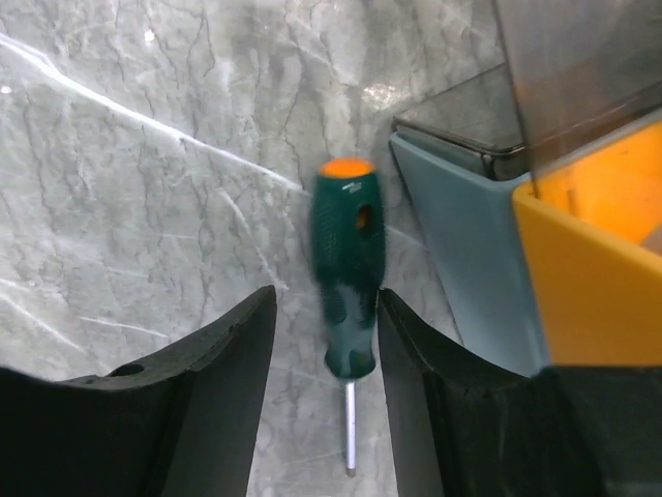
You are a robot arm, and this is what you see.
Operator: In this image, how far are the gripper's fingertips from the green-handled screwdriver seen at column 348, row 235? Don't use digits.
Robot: Three centimetres
